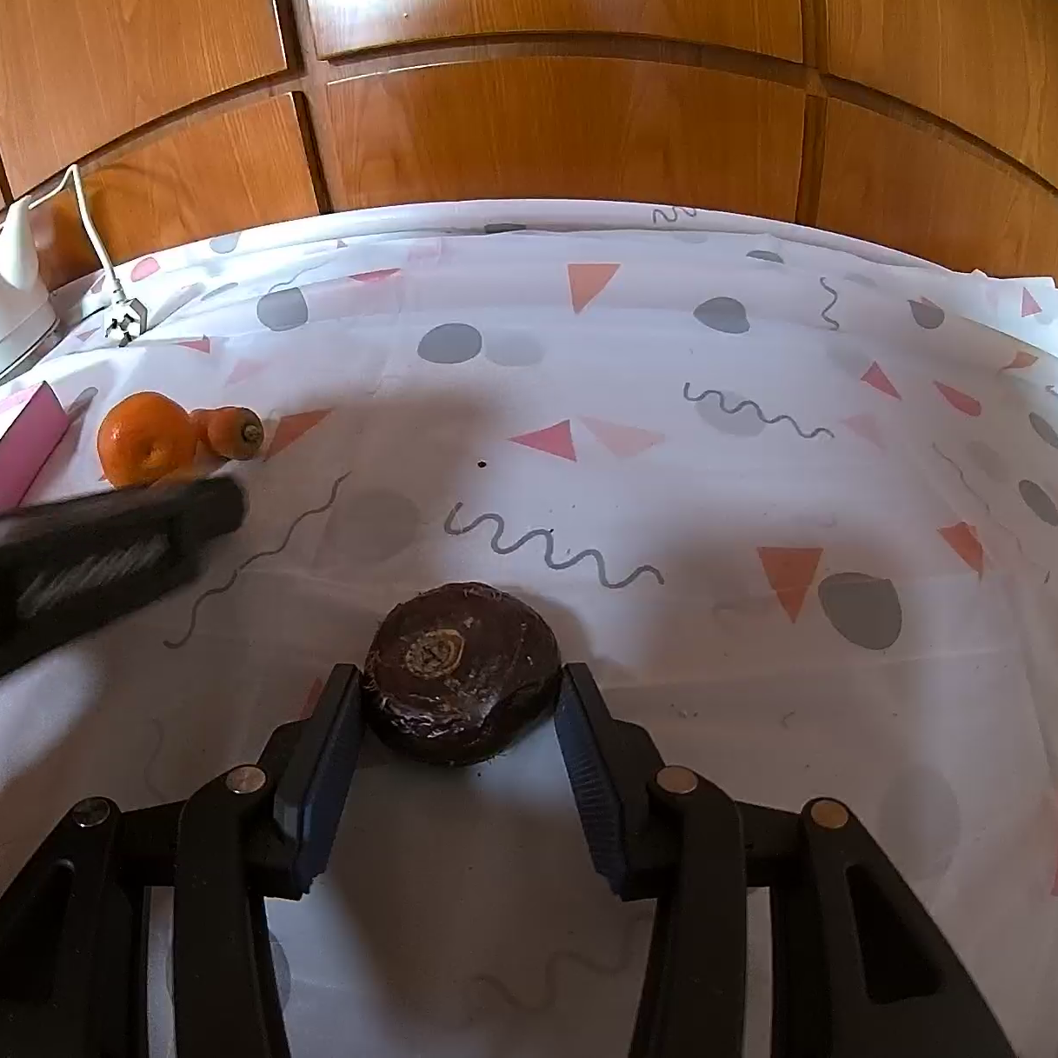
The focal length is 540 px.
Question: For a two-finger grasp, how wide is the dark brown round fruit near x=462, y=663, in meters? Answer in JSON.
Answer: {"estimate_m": 0.043}

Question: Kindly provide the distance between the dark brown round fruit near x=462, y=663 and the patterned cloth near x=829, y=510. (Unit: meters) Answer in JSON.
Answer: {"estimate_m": 0.137}

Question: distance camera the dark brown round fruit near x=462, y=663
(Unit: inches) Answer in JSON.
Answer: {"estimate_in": 4.3}

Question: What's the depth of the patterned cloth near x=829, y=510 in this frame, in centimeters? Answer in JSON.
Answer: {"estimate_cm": 15.0}

